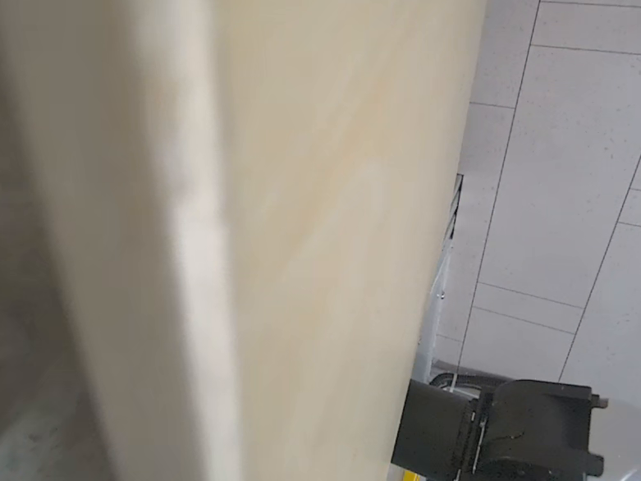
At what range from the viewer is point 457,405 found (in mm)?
430

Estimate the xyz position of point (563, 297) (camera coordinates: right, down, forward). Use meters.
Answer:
(0.284, 0.066, 0.693)

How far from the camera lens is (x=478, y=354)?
2.569 ft

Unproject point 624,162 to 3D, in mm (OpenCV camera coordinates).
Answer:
(297, -72, 588)

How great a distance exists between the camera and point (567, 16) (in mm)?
539

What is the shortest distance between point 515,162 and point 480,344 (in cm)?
25.7

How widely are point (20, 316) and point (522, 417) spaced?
37.9 cm

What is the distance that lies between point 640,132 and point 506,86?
5.09 inches

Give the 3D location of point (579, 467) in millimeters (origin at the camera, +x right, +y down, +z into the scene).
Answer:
(161, 136, 367)

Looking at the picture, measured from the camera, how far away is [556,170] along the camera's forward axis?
24.27 inches

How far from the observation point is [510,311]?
73.0 centimetres

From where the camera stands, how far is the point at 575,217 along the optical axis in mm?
635

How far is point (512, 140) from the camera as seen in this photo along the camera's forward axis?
616 millimetres

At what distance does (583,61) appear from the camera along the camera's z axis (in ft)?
1.816

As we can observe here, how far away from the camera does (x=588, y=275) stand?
666 mm
